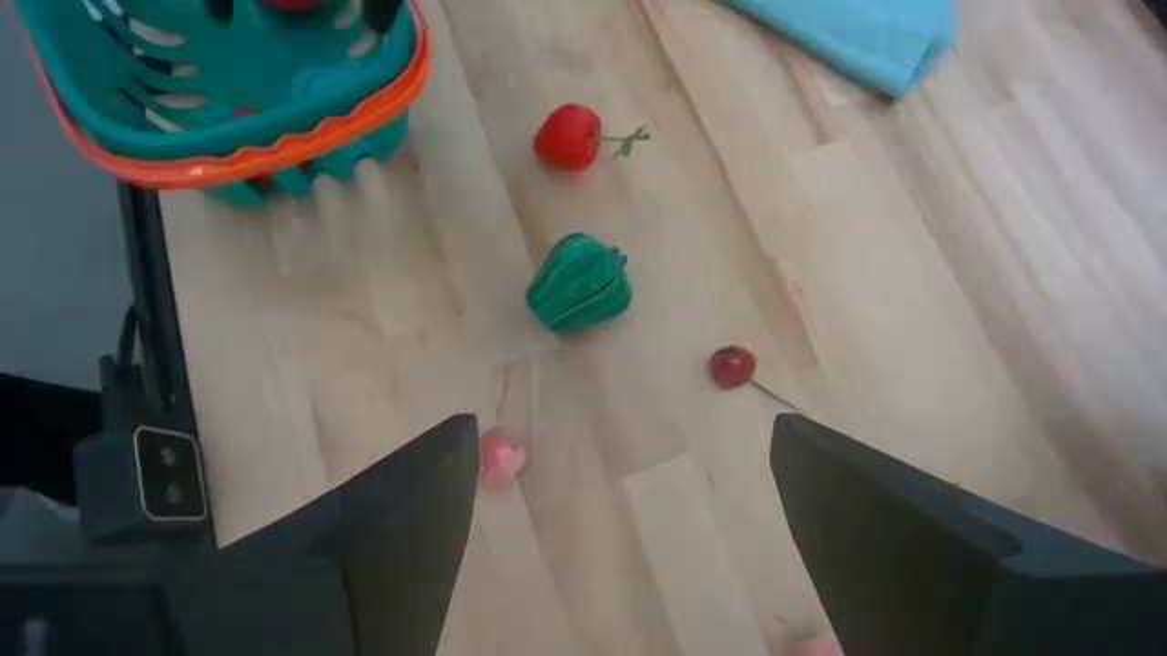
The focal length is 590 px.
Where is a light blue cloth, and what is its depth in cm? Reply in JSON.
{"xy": [881, 39], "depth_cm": 41.1}
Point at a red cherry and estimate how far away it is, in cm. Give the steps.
Position in the image: (732, 361)
Edges: (710, 368), (755, 368)
Span in the image = 755 - 710 = 45 px
Physical span: about 2.5 cm
Depth = focal length * physical span / span in the image = 590 * 2.5 / 45 = 32.8 cm
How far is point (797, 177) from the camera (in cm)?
38.5
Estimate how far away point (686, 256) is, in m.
0.359
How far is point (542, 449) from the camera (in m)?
0.317
